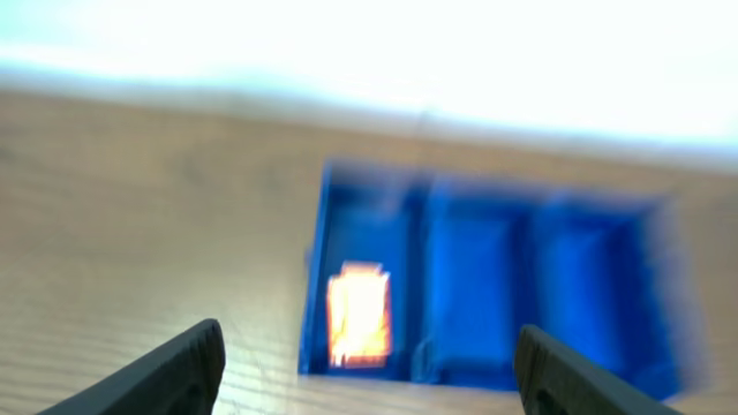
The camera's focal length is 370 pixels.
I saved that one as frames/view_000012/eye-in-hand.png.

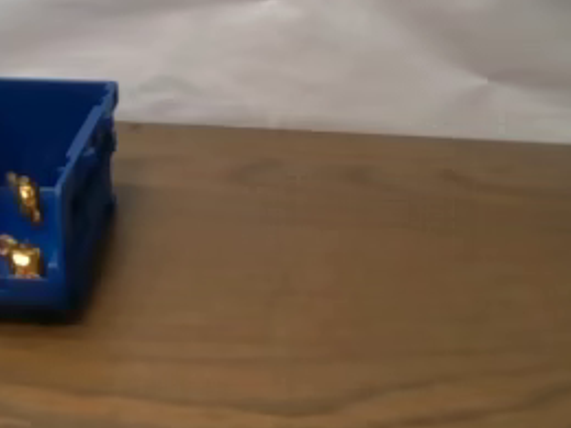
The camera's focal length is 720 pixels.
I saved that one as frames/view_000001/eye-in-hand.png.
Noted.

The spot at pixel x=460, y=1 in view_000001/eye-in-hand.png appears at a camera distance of 566 mm.
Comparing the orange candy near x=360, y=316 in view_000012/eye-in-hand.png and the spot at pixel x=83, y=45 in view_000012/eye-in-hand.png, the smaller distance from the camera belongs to the orange candy near x=360, y=316 in view_000012/eye-in-hand.png.
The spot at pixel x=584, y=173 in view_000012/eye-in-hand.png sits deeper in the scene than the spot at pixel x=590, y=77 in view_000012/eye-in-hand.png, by 104 mm.
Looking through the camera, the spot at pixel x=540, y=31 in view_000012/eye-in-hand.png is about 376 mm away.
